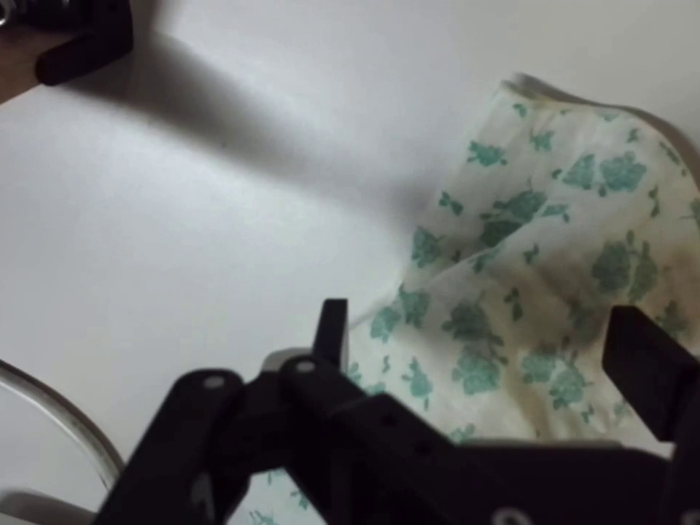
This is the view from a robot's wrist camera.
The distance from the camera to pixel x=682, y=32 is 159 mm.
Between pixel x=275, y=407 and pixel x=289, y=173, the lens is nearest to pixel x=275, y=407.
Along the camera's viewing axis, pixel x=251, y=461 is 115 mm out.
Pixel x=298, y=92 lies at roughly 193 mm from the camera.
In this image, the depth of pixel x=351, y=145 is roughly 195 mm.
